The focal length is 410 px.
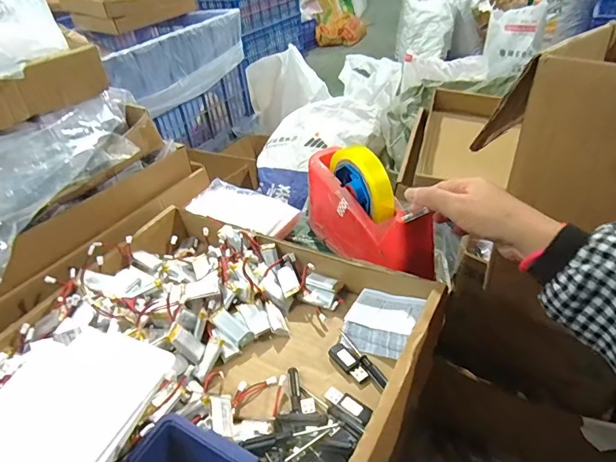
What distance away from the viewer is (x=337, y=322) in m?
0.439

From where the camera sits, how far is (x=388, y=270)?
0.423m

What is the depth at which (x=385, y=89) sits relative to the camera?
159.3 cm

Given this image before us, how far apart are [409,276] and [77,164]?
0.384m

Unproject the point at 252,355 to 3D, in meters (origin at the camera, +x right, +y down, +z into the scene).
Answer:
(-0.057, 0.128, 0.417)

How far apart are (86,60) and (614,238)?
595 millimetres

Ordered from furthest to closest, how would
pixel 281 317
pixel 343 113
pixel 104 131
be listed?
pixel 343 113
pixel 104 131
pixel 281 317

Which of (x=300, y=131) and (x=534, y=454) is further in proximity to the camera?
(x=300, y=131)

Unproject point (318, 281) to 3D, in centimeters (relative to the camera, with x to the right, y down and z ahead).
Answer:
(1.2, 5.8, 46.8)

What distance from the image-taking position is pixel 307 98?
168.0cm

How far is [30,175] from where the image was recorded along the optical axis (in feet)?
1.422

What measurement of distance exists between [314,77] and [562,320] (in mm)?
1513

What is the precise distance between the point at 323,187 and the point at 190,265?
0.613 ft

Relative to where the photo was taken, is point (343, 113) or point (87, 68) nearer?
point (87, 68)

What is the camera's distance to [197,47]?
4.786 ft

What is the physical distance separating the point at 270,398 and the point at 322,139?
38.82 inches

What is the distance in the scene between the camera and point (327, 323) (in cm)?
44.0

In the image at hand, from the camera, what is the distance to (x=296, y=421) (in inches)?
13.54

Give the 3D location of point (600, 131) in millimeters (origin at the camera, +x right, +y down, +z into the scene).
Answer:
(307, -104, 435)

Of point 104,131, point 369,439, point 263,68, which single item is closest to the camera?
point 369,439

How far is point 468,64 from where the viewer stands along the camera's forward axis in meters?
1.532

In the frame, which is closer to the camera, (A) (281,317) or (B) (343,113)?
(A) (281,317)

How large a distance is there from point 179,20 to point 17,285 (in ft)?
5.329
